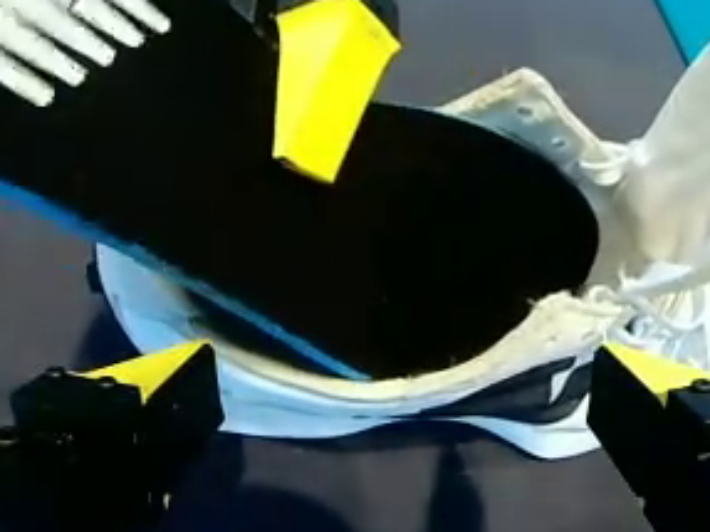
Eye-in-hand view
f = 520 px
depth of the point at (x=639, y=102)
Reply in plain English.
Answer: The range from the camera to the point at (x=639, y=102) is 0.309 metres.
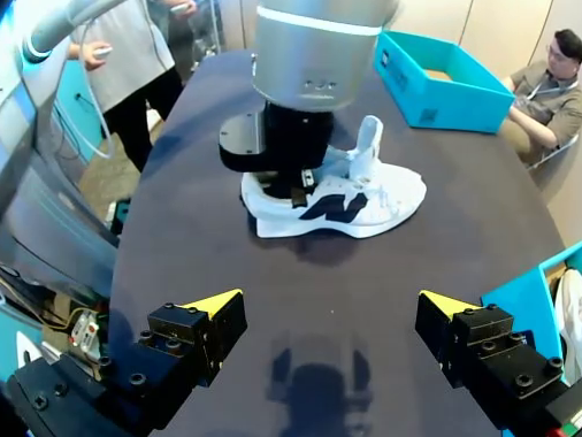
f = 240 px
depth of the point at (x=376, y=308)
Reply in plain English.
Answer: The range from the camera to the point at (x=376, y=308) is 0.311 metres.
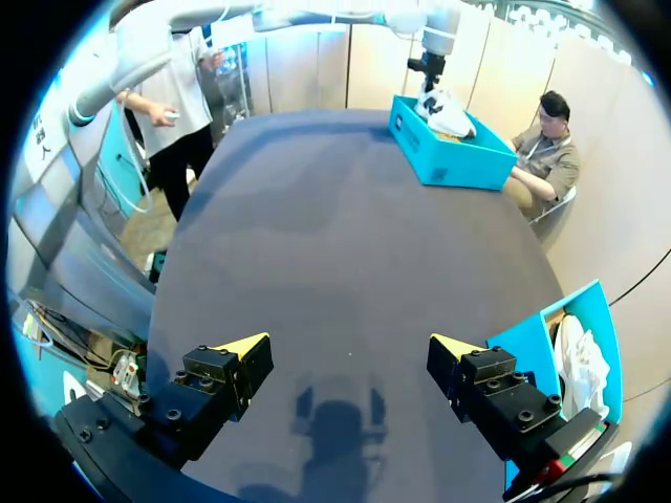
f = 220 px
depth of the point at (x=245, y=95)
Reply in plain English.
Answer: The range from the camera to the point at (x=245, y=95) is 1.533 metres.
